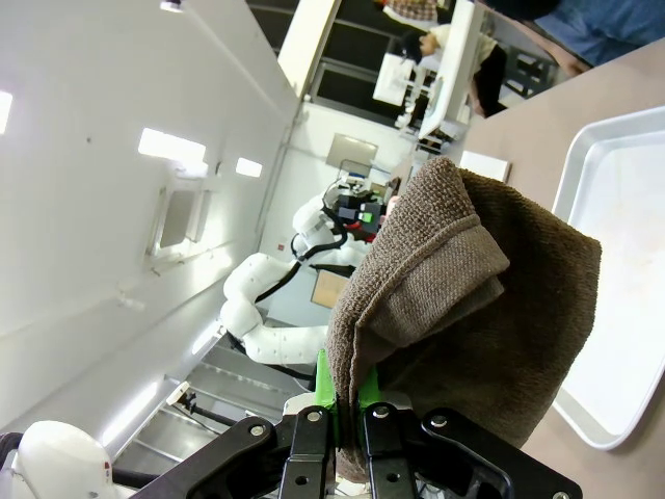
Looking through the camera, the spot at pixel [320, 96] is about 18 feet away.
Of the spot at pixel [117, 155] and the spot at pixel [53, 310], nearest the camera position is the spot at pixel [53, 310].
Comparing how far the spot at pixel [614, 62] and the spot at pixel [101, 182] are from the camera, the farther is the spot at pixel [101, 182].
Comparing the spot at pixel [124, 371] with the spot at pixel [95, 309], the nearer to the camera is the spot at pixel [95, 309].
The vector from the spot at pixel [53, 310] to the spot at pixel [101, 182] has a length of 3 feet.
